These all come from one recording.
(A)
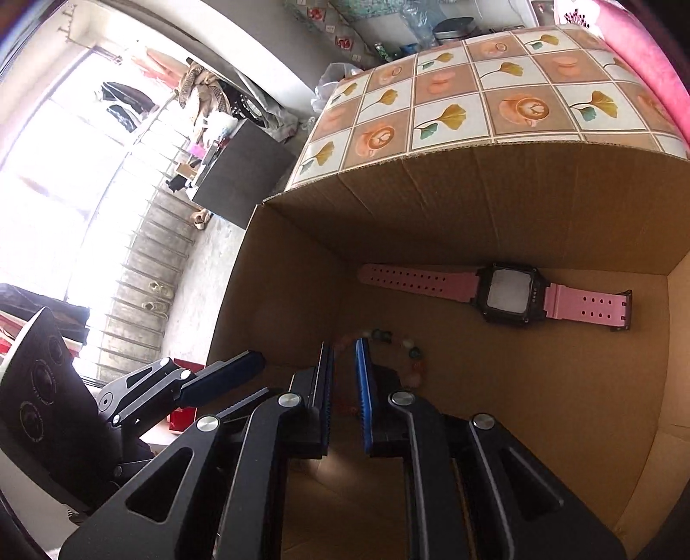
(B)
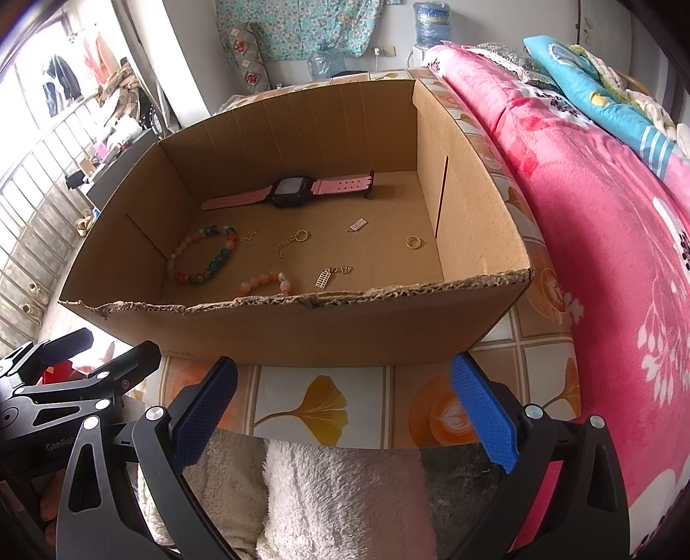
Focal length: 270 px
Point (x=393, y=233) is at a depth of 232 millimeters.
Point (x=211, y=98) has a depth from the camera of 1333 millimeters.
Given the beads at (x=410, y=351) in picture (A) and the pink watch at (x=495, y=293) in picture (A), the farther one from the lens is the beads.
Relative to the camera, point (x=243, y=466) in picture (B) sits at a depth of 208 millimeters.
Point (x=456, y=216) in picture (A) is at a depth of 136 millimeters.
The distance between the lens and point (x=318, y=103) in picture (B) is 210 millimeters.
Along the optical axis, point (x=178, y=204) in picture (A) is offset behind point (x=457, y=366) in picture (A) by 1846 millimeters.
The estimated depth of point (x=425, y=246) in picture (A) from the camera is 178 millimeters.
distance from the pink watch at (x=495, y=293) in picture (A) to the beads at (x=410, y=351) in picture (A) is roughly 74 millimeters
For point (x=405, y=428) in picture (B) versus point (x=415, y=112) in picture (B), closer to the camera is point (x=405, y=428) in picture (B).
